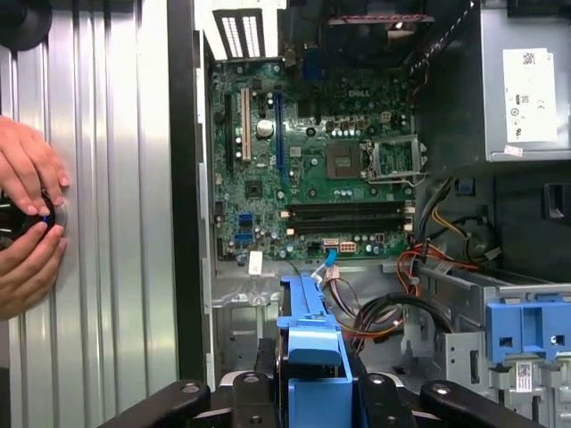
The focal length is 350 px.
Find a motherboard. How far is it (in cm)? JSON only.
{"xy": [318, 158], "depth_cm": 43.3}
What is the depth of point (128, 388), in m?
0.449
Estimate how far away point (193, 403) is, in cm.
9.6
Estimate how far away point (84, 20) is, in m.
0.444
